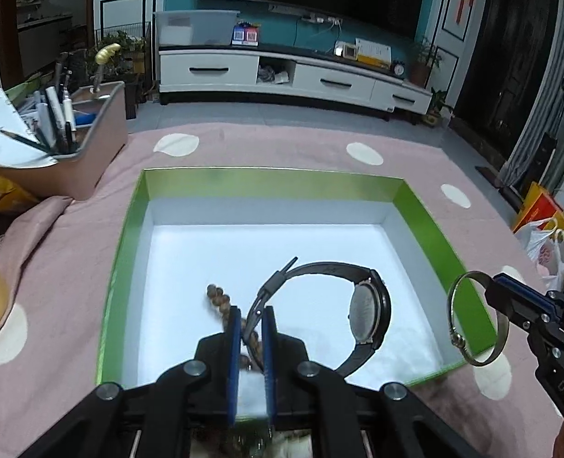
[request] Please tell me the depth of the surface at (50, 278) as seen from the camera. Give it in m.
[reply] In this image, the depth of the surface at (50, 278) is roughly 0.201 m.
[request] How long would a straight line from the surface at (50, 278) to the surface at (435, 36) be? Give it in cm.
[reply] Taking depth into account, the surface at (50, 278) and the surface at (435, 36) are 280.4 cm apart.
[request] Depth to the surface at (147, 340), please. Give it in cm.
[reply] The surface at (147, 340) is at a depth of 18.9 cm.
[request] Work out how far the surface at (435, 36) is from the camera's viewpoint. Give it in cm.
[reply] The z-distance from the camera to the surface at (435, 36) is 173.8 cm.
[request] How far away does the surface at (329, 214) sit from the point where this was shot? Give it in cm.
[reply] The range from the camera to the surface at (329, 214) is 31.4 cm.
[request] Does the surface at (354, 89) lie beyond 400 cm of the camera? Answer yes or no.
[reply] no
